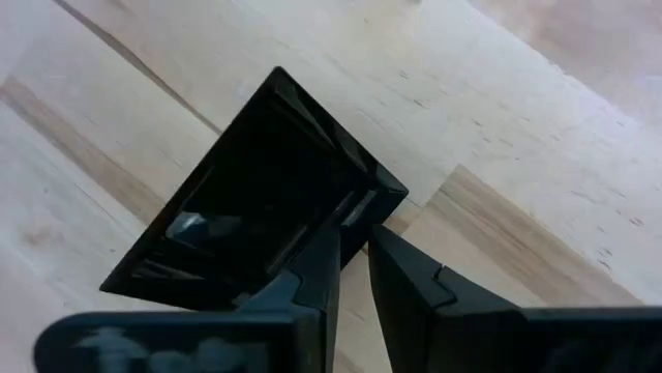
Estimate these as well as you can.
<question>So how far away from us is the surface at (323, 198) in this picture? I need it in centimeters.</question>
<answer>10.5 cm</answer>
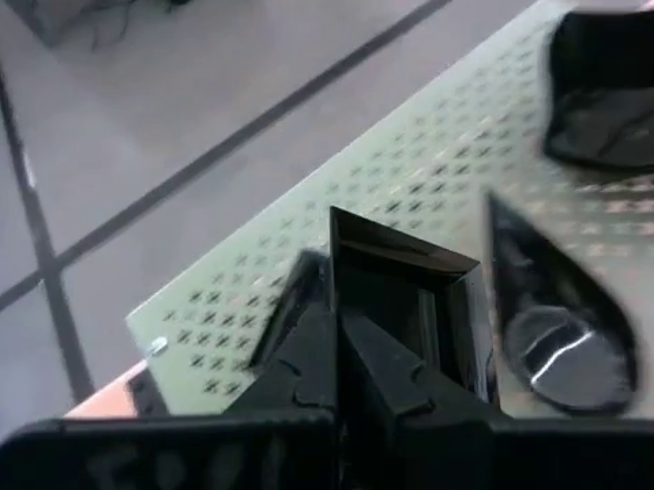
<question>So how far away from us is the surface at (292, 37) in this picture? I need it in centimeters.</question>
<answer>194.5 cm</answer>
